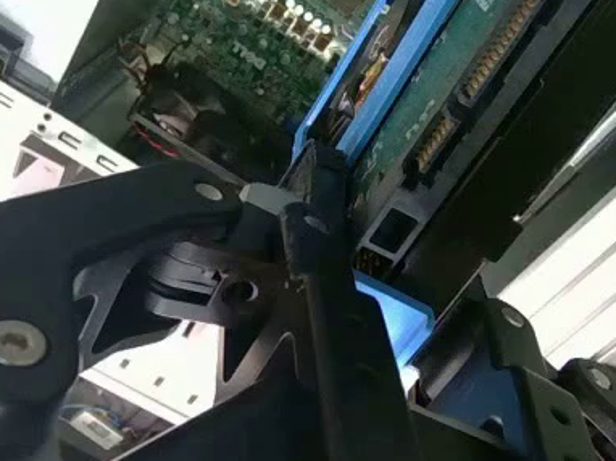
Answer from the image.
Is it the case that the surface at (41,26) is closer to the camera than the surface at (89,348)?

No.

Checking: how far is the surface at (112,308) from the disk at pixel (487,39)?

3.0 inches.

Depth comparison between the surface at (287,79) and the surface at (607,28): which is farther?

The surface at (287,79).

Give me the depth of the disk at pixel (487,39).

4.4 inches.

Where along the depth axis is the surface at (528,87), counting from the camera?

4.3 inches.

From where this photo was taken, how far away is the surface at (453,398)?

4.5 inches.

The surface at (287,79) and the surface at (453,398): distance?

15.0 inches.

